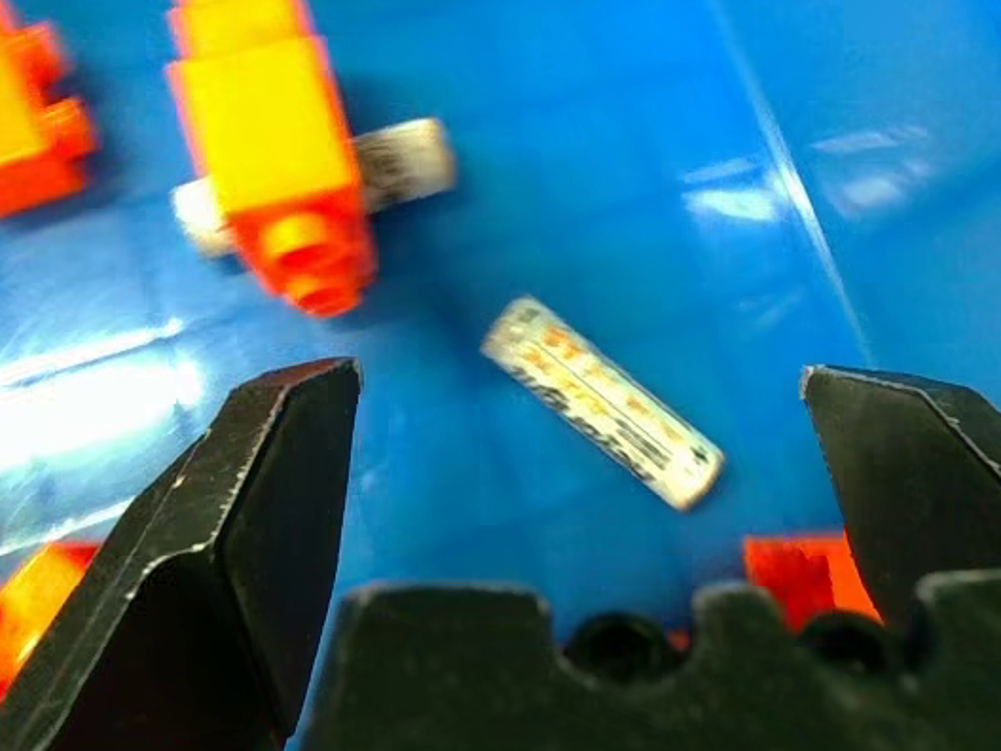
how long is the thing, the free battery
Answer in cm. No need to be exact. Tell me briefly.
Judging from the image, the free battery is about 5cm long.

